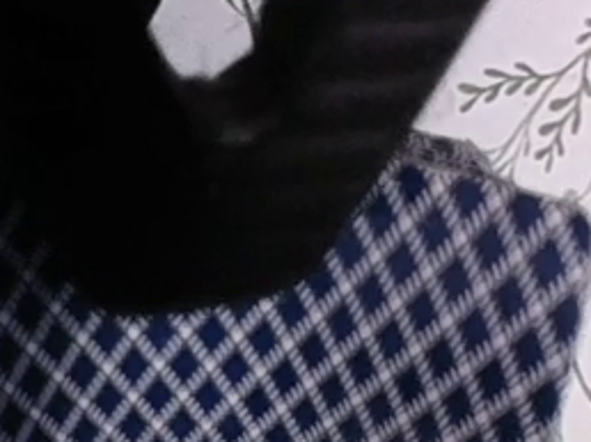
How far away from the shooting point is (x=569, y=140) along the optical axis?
22.3cm

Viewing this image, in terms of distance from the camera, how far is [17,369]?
5.2 centimetres

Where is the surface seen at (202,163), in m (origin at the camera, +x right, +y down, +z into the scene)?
(-0.005, -0.003, 0.040)

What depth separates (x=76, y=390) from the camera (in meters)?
0.053

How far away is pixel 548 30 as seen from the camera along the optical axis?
0.217m

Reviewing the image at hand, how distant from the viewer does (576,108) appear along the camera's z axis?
221 mm

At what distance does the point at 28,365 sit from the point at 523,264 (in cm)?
3.5

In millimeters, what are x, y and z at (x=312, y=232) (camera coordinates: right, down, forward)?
(1, 1, 47)

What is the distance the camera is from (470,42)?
0.723ft

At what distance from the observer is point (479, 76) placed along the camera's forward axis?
222 millimetres

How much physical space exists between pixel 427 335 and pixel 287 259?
0.045 feet

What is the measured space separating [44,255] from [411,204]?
25 millimetres

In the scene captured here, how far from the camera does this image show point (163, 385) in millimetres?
54

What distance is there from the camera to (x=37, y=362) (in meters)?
0.052

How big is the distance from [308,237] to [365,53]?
12mm

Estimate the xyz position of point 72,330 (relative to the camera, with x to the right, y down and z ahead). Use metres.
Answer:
(-0.015, 0.008, 0.052)

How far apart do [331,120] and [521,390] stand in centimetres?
2.8
